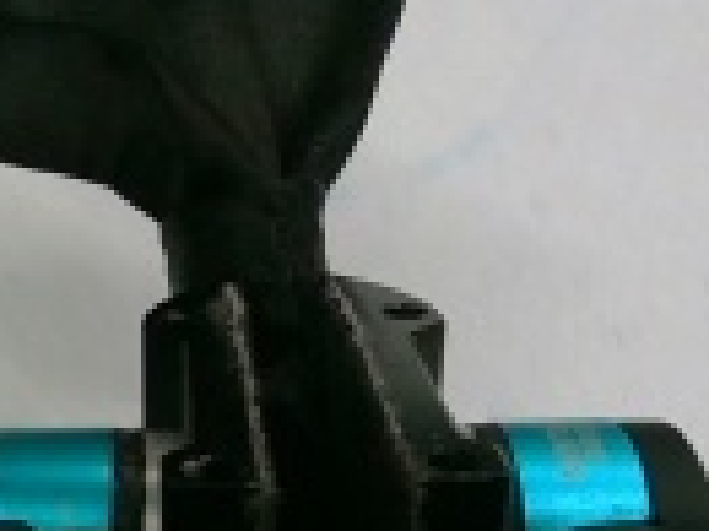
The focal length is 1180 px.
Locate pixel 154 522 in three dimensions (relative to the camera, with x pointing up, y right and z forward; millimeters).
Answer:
(-18, -14, 83)

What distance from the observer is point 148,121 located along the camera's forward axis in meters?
0.115

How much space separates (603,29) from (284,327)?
0.452 ft

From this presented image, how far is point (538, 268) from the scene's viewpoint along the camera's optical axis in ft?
0.634

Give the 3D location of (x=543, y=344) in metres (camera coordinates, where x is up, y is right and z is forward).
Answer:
(-0.012, 0.028, 0.185)

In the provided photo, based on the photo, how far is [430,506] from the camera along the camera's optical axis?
7.9 cm

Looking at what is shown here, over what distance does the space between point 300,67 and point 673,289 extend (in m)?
0.096

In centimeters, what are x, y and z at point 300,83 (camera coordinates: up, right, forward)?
(1.8, -0.6, 11.8)

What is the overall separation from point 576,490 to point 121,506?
0.033 m

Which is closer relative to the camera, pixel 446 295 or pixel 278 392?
pixel 278 392

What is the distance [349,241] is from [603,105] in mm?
54

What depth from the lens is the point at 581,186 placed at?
20.4 cm

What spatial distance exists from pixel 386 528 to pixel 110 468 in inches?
0.80

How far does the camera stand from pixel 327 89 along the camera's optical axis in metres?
0.120

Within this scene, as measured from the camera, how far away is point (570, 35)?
0.223 m

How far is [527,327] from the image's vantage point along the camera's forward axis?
0.186 meters

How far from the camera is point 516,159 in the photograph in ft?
0.673

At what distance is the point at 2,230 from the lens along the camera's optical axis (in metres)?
0.186

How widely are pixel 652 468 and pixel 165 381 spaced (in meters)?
0.042
